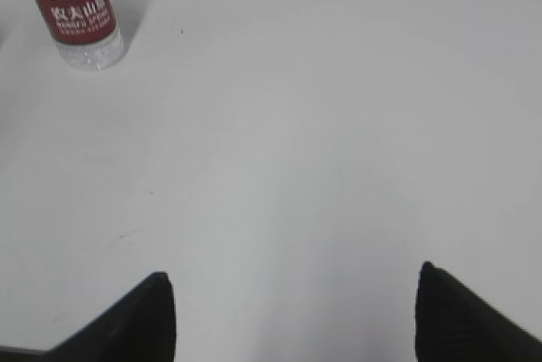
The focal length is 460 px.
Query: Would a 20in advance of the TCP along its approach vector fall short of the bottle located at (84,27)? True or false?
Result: false
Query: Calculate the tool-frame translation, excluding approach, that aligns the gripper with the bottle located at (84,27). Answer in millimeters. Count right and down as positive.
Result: -189, -44
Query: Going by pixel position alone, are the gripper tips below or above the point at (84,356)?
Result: above
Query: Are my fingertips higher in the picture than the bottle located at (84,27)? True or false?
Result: false
